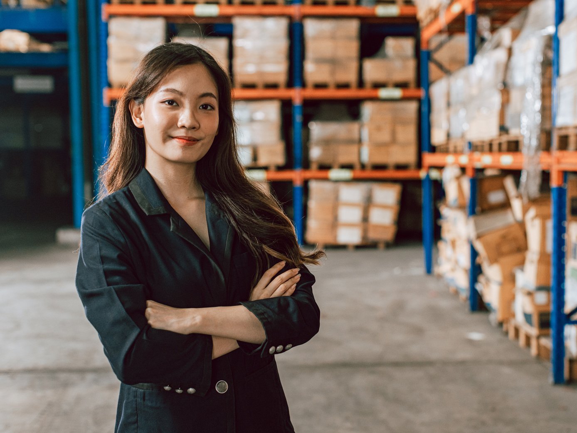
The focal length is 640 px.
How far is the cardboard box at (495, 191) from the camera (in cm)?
601.2
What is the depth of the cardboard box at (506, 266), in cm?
535.2
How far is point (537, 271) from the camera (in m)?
4.738
